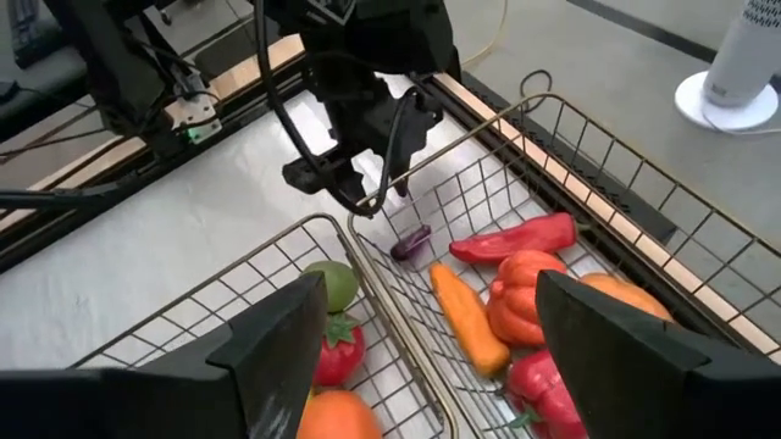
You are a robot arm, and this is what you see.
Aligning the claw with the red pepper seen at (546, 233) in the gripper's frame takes 5.2 inches right and 3.5 inches down.
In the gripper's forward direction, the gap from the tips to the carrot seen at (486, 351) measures 7.5 inches.
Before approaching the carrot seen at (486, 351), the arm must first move 2.7 inches right and 6.8 inches down.
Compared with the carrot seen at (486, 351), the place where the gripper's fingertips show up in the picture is higher.
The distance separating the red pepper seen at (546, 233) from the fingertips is 12.0 inches.
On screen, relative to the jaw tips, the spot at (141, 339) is lower.
